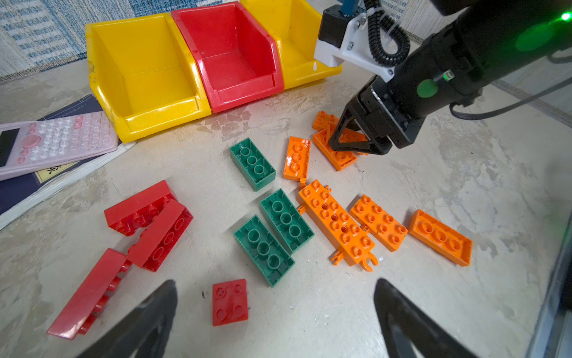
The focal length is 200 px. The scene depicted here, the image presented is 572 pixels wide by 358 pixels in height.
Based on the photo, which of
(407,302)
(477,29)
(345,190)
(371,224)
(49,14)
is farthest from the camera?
(49,14)

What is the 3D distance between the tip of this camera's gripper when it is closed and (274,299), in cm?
13.1

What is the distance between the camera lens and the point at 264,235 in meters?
0.224

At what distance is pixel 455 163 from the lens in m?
0.310

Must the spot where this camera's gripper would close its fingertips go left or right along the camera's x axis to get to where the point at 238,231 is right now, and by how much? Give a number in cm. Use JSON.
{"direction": "left", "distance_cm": 3.8}

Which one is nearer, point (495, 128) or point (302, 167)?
point (302, 167)

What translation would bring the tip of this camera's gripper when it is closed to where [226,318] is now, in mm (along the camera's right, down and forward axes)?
(-43, 71, 86)

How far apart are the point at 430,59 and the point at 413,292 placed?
217mm

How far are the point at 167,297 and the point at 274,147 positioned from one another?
0.240m

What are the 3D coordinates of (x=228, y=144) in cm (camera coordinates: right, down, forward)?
(-6.9, -3.9, 29.9)

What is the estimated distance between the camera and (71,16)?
1.194ft

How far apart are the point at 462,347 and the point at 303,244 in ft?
0.512

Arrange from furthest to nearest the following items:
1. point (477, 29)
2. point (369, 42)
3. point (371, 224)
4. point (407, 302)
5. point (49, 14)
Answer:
point (49, 14), point (371, 224), point (369, 42), point (477, 29), point (407, 302)

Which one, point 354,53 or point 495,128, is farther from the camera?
point 495,128

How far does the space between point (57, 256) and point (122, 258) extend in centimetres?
8.9

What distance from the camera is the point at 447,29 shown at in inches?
6.42

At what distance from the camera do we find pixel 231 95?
0.973ft

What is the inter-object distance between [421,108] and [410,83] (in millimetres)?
25

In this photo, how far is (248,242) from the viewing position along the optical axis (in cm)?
22.1

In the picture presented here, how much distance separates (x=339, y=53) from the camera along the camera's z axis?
8.55 inches

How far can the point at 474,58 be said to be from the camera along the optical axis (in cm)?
14.8

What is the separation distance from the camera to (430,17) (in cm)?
48.6

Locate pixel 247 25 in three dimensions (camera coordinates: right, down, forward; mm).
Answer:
(-47, -236, 343)

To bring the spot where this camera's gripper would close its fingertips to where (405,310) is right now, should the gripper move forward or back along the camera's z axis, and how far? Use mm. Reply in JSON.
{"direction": "back", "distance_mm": 17}

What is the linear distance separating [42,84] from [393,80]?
531 mm

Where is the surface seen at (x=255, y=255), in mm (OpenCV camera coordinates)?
(-21, 82, 213)

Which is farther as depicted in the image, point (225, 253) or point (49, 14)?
point (49, 14)
